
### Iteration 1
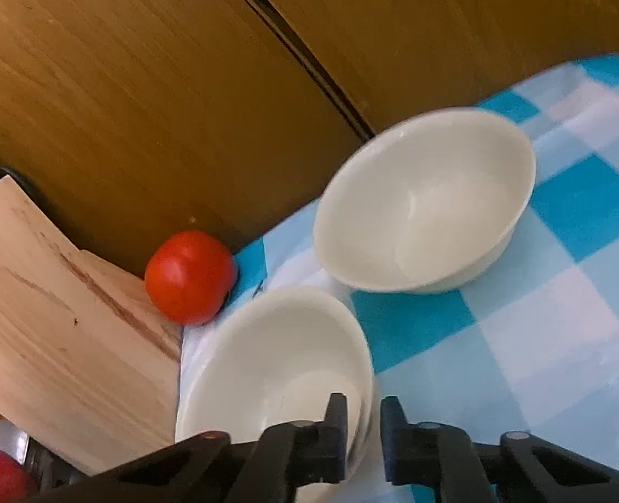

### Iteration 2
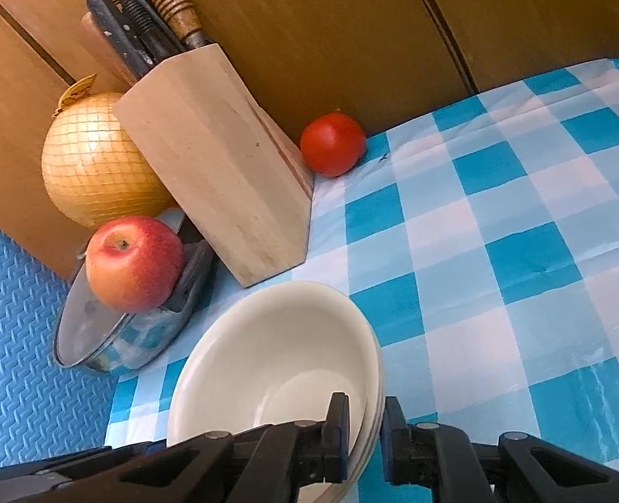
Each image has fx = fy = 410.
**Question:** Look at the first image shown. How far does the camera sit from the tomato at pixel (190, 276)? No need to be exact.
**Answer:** Approx. 27 centimetres

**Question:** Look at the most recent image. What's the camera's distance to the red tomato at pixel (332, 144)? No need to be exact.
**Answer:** Approx. 41 centimetres

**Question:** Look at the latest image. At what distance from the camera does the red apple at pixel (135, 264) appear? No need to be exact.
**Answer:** Approx. 29 centimetres

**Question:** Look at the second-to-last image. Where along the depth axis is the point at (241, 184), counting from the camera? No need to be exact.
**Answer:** Approx. 30 centimetres

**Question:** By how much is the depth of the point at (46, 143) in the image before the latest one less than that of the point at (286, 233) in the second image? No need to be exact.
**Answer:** 12 centimetres

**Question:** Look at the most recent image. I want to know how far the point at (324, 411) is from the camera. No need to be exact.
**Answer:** Approx. 17 centimetres

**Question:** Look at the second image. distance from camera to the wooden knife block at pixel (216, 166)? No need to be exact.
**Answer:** Approx. 33 centimetres

